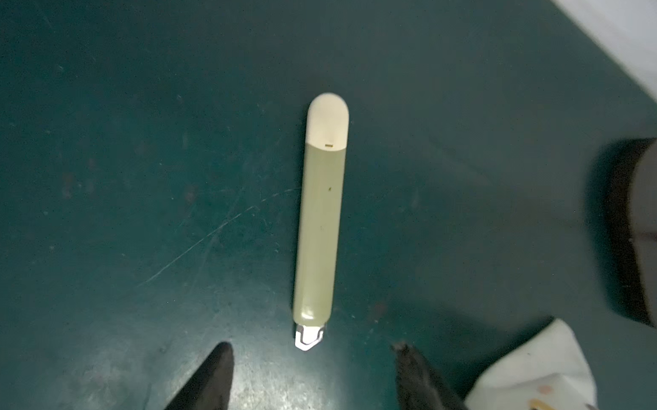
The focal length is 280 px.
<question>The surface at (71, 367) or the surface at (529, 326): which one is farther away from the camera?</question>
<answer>The surface at (529, 326).</answer>
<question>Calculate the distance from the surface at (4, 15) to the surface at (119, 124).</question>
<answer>2.7in.</answer>
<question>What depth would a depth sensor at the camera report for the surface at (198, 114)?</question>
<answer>6.6in.</answer>
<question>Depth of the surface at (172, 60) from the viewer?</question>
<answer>6.3in.</answer>
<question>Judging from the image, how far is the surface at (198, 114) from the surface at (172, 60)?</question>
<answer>1.2in.</answer>
